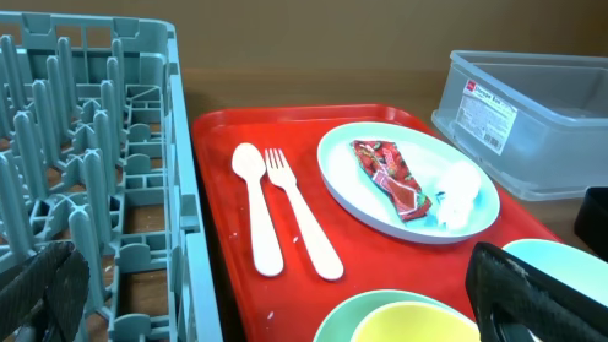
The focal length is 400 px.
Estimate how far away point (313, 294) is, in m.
0.29
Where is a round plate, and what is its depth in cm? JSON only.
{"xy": [430, 156], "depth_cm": 46.4}
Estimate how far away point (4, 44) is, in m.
0.39
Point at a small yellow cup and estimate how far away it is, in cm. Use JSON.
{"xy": [406, 321], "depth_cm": 19.0}
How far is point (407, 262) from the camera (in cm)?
32.7
